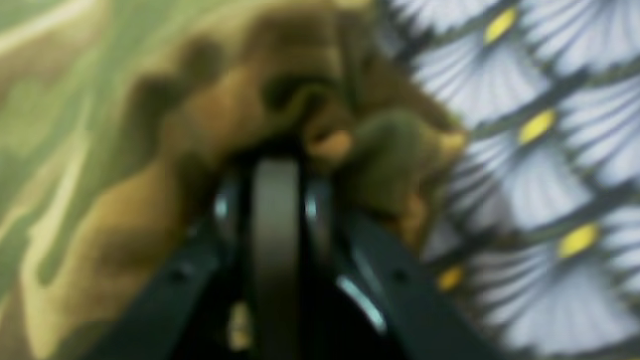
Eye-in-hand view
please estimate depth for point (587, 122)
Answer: Point (587, 122) sits about 11 cm away.
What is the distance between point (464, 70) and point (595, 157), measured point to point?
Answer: 4 cm
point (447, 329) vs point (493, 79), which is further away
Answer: The more distant is point (493, 79).
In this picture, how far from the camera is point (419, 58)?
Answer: Around 14 cm.
